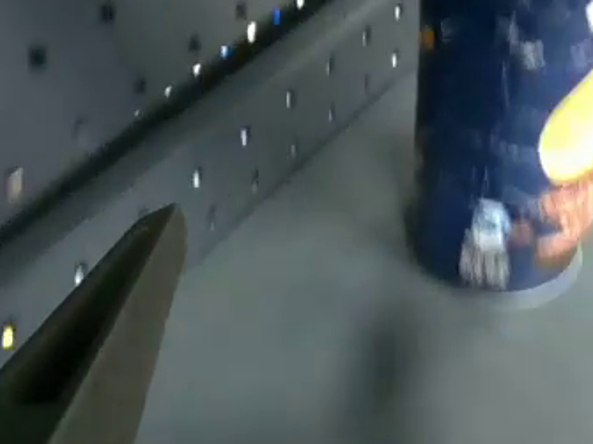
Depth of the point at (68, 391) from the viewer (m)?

0.083

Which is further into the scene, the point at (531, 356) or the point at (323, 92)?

point at (323, 92)

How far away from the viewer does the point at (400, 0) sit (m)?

0.271

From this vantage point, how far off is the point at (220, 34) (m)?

0.210

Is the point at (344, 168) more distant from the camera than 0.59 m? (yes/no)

No

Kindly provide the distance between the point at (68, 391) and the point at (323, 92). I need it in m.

0.192

